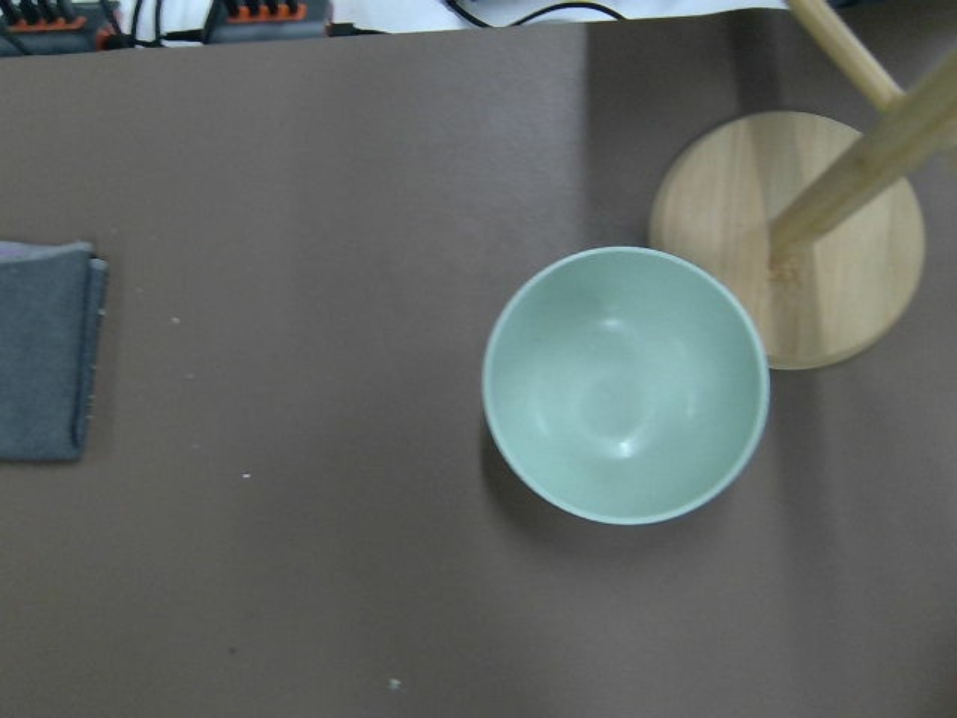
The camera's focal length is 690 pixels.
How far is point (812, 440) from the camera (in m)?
0.377
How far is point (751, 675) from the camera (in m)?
0.357
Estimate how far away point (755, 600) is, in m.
0.363
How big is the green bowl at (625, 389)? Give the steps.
Physical span ≈ 13.5 cm
Opposite edges: (483, 385), (767, 385)
Span in the image = 767 − 483 = 284 px
